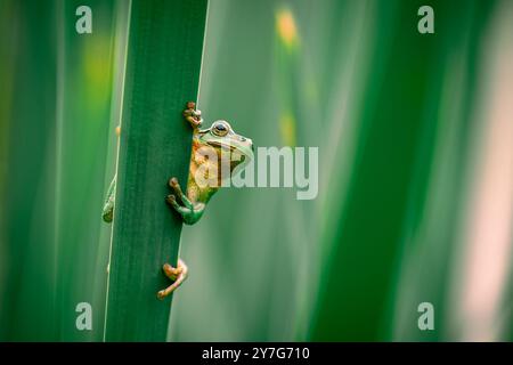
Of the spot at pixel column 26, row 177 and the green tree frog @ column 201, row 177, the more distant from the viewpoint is the spot at pixel column 26, row 177.
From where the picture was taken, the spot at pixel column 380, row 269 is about 21.1cm away.
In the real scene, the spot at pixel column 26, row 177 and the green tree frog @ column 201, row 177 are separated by 5.8cm, point to point.
